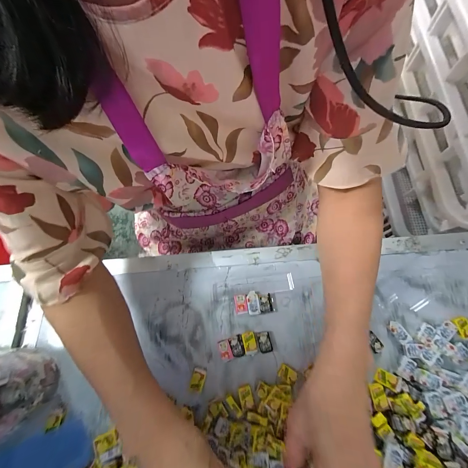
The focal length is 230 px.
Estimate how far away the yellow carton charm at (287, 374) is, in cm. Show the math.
Endpoints: (287, 364), (287, 384)
Real span ~ 2.6 cm
Apparent span = 384 - 364 = 20 px
Depth = focal length * real span / apparent span = 230 * 2.6 / 20 = 29.9 cm
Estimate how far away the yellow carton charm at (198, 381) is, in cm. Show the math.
Endpoints: (201, 367), (194, 392)
Real span ~ 3.3 cm
Apparent span = sqrt((201 - 194)**2 + (392 - 367)**2) = 26 px
Depth = focal length * real span / apparent span = 230 * 3.3 / 26 = 29.2 cm
